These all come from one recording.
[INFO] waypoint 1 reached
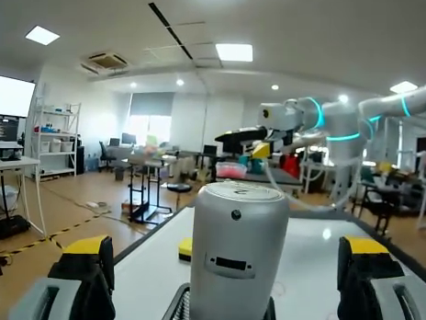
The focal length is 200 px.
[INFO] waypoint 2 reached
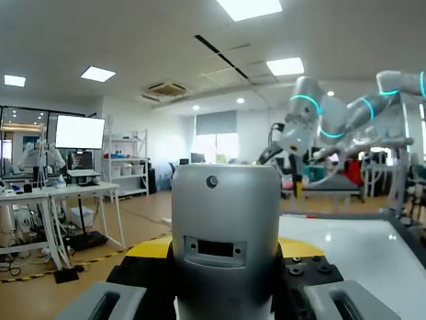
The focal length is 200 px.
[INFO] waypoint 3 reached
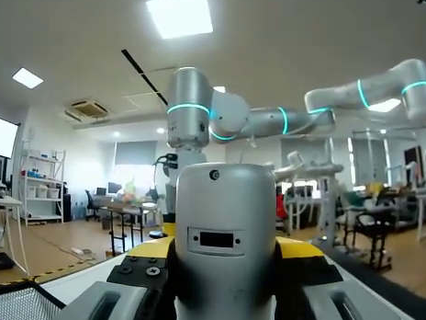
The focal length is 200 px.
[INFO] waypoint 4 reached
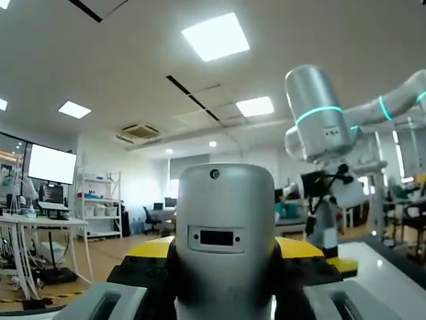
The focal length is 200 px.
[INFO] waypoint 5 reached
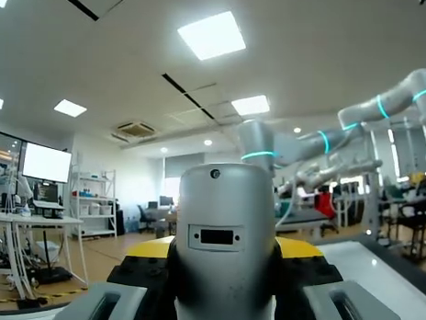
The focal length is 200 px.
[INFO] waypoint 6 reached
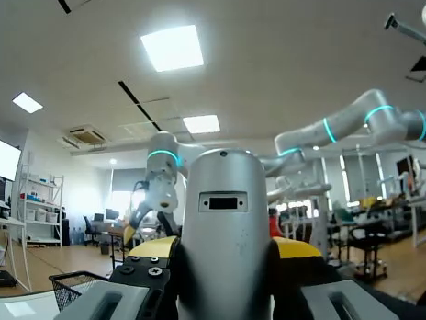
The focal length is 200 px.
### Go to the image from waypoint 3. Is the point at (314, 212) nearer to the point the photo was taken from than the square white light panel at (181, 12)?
no

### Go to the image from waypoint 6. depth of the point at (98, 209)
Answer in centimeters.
roughly 513 cm

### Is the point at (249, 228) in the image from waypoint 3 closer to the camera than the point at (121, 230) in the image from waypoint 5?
yes

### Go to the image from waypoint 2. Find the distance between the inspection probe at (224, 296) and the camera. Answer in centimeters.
roughly 7 cm

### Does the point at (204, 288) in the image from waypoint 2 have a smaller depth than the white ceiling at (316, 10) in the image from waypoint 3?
yes

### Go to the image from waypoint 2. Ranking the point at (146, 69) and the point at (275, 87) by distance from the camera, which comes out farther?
the point at (275, 87)

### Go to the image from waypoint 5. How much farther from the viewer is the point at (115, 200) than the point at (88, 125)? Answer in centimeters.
roughly 91 cm

